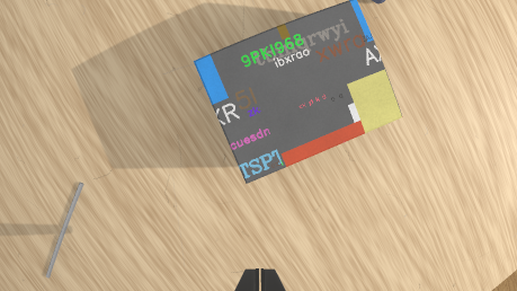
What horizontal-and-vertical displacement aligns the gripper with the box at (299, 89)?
1.7 cm to the right; 7.3 cm up.
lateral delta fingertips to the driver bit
12.2 cm to the left.
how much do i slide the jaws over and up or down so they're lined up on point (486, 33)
14.7 cm to the right; 11.7 cm up.
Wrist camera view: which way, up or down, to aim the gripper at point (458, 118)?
Up.
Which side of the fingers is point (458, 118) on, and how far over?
12.4 cm to the right.
